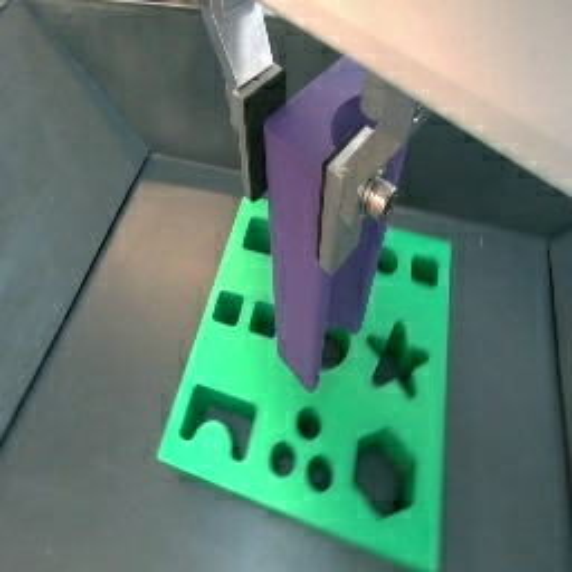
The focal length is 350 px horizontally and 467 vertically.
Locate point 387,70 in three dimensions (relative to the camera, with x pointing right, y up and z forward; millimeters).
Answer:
(23, 35, 75)

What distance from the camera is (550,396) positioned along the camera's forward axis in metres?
0.341

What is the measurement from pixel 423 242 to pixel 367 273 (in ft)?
0.626

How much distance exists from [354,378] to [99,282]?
32.1 centimetres

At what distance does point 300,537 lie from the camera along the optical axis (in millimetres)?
309

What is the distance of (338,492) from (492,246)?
0.964ft

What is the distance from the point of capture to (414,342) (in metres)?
0.319

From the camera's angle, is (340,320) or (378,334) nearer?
(340,320)

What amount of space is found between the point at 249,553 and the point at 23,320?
0.307m

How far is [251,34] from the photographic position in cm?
12.1

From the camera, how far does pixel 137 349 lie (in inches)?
15.43

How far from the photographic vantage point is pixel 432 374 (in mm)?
307

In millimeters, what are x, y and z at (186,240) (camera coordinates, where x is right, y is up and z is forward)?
(-119, 44, 447)

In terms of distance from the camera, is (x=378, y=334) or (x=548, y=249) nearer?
(x=378, y=334)

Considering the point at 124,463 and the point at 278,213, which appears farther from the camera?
the point at 124,463

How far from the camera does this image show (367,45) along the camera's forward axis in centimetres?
7.5

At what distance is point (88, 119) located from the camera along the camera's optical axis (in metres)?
0.463

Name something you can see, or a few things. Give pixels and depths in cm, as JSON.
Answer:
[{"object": "bar", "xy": [307, 246], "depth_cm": 15.0}]
